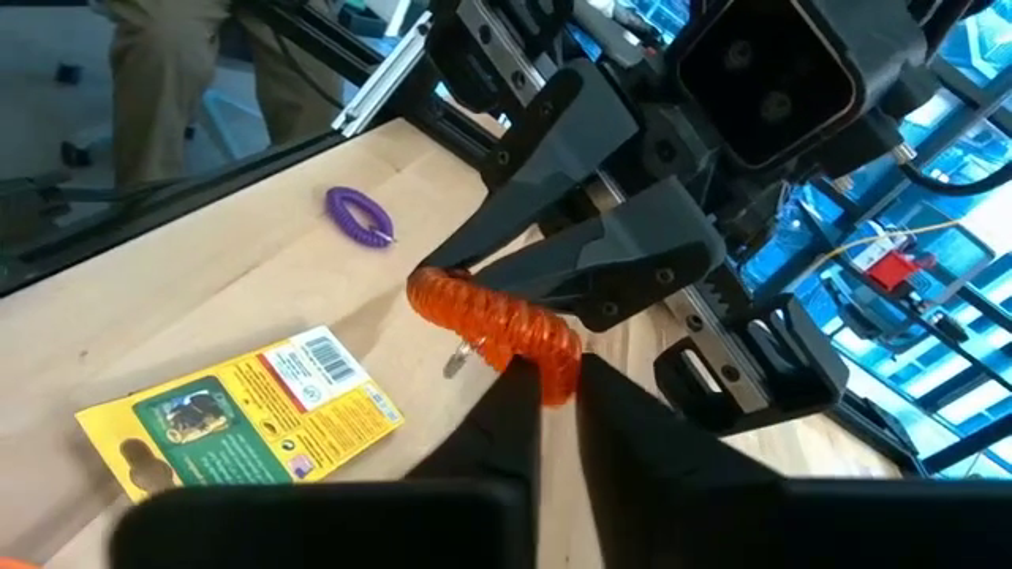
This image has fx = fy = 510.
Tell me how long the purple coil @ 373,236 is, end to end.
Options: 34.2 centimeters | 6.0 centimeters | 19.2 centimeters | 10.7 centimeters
6.0 centimeters
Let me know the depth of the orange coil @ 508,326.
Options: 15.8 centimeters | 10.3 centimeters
10.3 centimeters
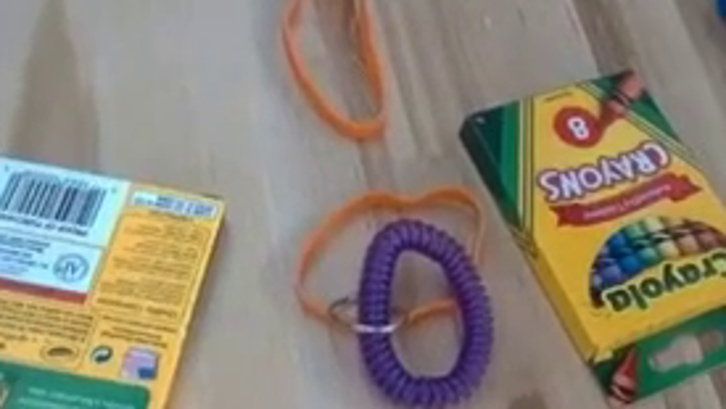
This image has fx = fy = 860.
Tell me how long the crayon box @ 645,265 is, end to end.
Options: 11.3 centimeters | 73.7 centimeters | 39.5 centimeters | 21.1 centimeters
11.3 centimeters
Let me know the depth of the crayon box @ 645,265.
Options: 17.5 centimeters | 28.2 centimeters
28.2 centimeters
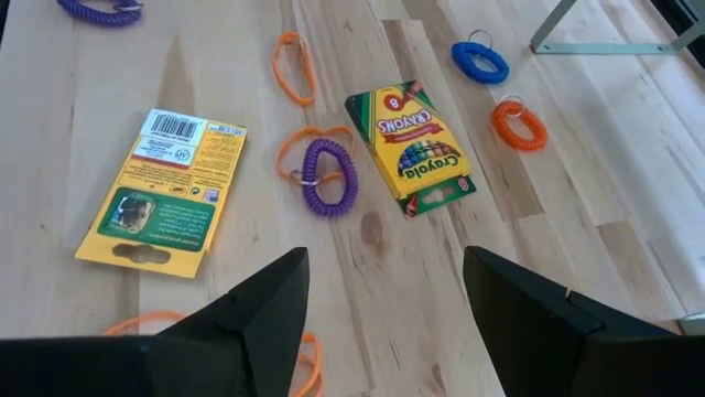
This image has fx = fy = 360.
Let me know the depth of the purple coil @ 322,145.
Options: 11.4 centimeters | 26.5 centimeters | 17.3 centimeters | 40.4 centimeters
26.5 centimeters
